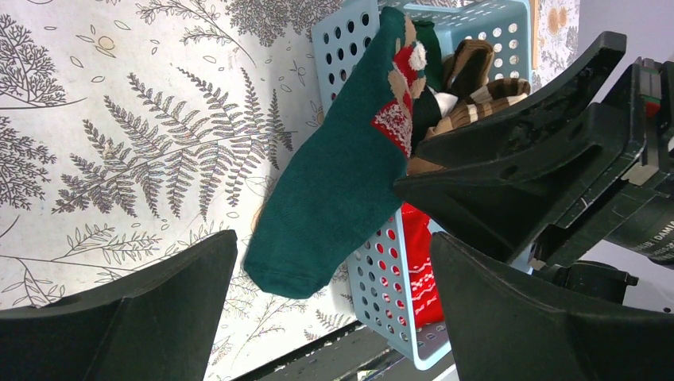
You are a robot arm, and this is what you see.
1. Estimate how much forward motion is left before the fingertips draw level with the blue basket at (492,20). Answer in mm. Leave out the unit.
269
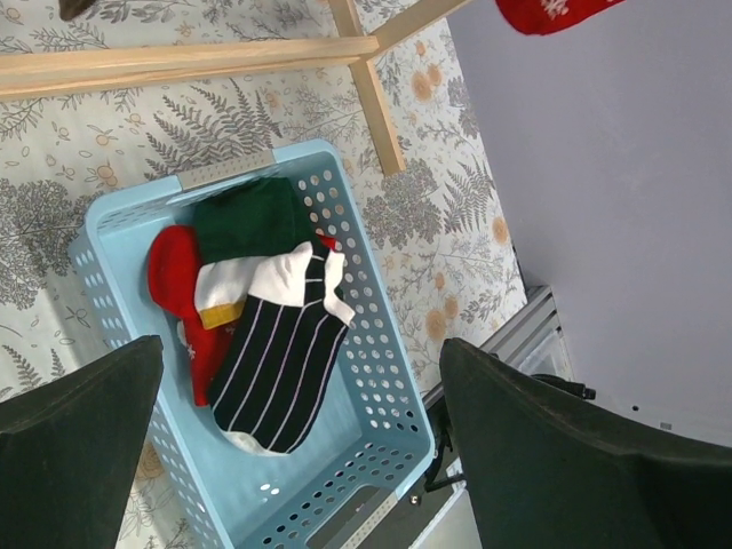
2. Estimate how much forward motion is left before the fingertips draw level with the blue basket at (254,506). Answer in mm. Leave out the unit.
35
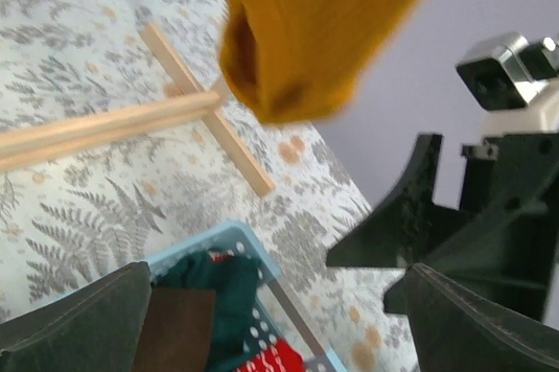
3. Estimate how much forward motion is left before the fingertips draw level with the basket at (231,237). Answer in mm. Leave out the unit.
169
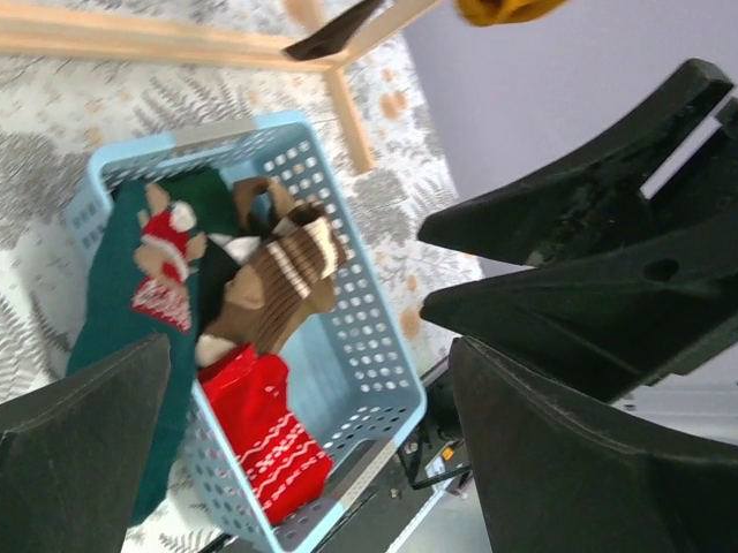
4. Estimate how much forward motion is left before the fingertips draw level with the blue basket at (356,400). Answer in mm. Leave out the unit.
150
